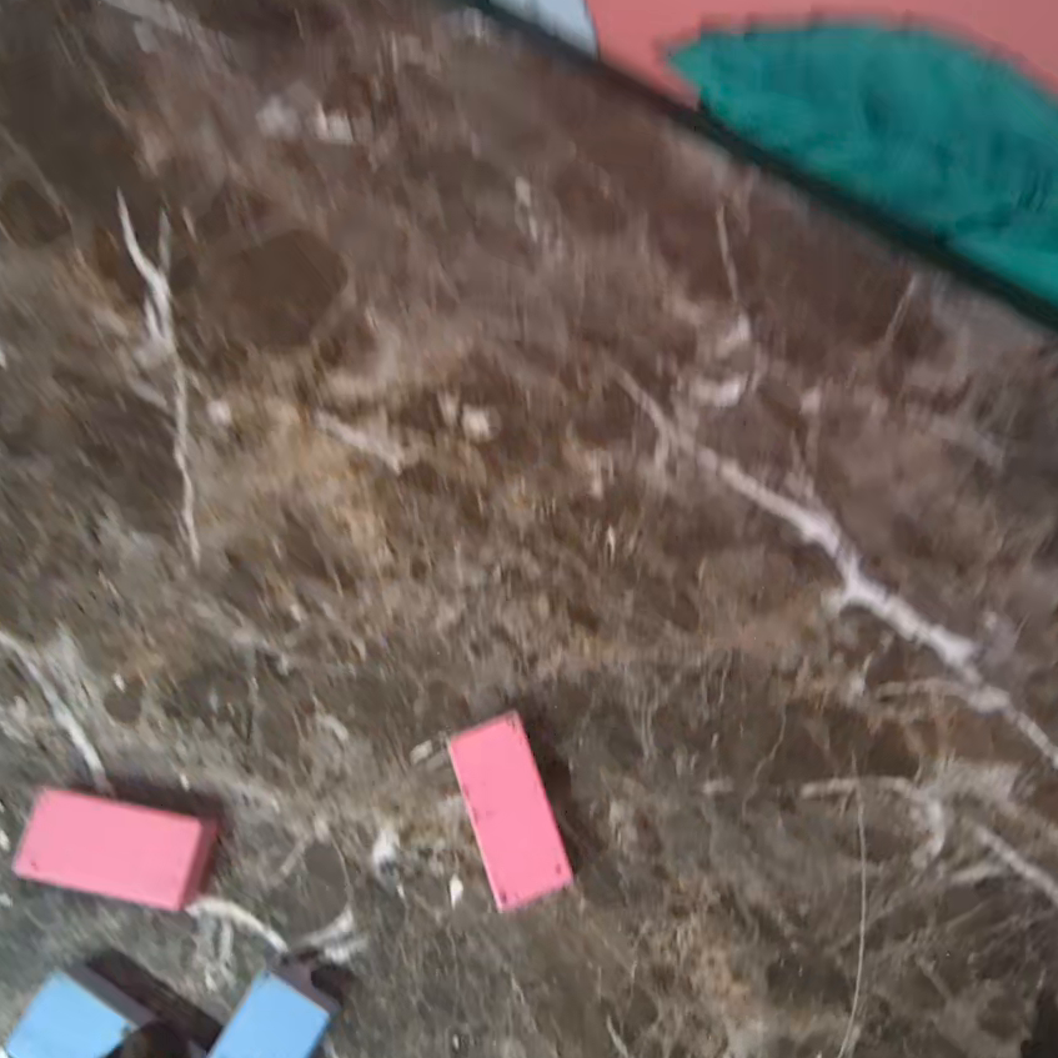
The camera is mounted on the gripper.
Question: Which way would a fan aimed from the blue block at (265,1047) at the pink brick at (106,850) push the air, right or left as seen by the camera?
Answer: left

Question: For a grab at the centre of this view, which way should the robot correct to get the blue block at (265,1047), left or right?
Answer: left

